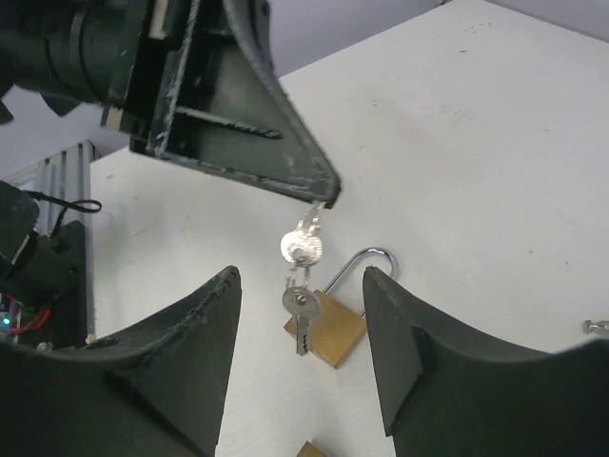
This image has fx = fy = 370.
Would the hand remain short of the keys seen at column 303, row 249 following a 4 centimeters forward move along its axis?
Nope

